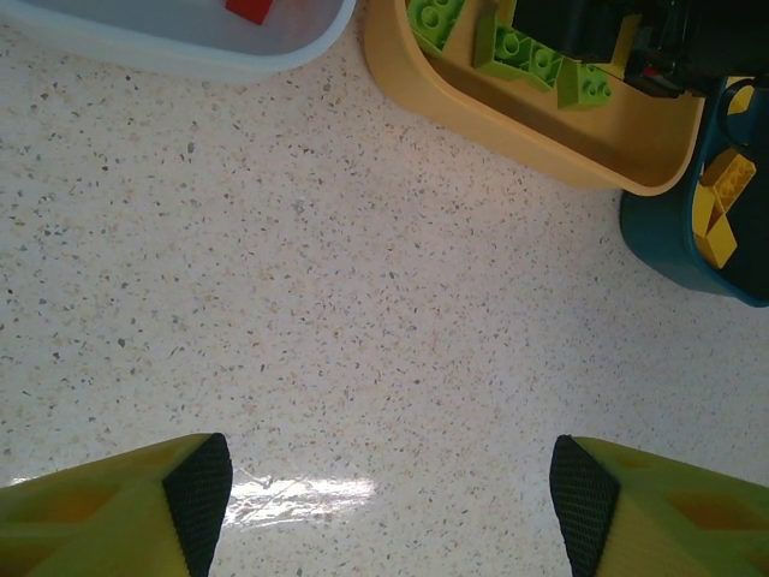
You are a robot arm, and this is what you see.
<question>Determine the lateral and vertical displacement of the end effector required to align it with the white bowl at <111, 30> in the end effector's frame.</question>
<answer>left by 0.101 m and up by 0.080 m</answer>
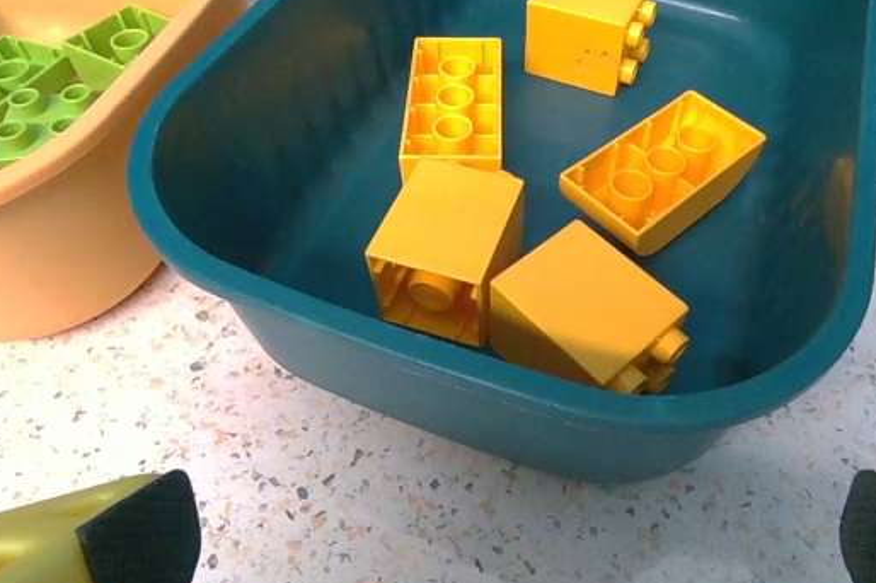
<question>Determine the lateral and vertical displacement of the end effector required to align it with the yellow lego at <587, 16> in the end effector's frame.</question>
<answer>right by 0.026 m and up by 0.045 m</answer>
